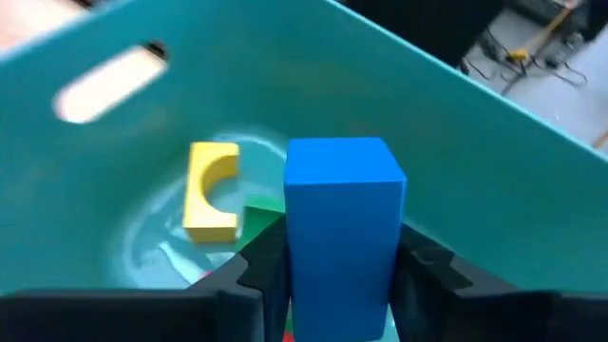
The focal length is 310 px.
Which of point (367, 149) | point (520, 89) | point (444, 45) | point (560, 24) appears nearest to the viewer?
point (367, 149)

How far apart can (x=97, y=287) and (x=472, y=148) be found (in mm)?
220

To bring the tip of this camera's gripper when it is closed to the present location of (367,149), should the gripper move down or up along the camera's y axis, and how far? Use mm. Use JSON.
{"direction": "up", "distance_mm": 25}

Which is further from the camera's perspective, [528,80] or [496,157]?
[528,80]

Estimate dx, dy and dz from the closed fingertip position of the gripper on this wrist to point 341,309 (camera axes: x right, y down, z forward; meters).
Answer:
(0.000, 0.022, -0.017)

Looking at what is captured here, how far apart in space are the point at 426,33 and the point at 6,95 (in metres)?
1.276

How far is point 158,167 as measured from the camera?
20.5 cm

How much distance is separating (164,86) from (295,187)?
0.464 ft

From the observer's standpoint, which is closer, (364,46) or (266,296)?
(266,296)

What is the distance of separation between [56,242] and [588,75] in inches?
111.53

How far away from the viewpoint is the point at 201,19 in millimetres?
171

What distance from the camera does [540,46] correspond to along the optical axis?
2.009 metres

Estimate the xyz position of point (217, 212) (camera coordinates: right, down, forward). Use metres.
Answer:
(-0.055, 0.025, 0.191)

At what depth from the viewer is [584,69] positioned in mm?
2060

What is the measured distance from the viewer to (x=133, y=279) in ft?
0.621

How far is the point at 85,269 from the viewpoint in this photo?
166 mm

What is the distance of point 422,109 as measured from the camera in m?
0.171

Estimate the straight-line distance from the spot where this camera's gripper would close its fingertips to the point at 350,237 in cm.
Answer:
2.9

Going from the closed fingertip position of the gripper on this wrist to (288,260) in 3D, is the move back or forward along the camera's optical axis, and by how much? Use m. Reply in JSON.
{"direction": "back", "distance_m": 0.024}

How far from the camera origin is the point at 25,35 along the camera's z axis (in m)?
0.266

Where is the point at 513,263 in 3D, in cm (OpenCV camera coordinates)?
(13.1, 5.8, 19.3)

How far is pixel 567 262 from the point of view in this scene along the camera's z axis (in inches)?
6.43

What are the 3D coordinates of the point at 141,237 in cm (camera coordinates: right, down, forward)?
(-10.8, 4.2, 20.1)

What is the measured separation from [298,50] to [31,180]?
0.150m

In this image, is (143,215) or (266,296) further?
(143,215)

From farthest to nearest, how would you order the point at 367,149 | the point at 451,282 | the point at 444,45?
1. the point at 444,45
2. the point at 367,149
3. the point at 451,282

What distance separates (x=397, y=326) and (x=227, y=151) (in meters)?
0.161
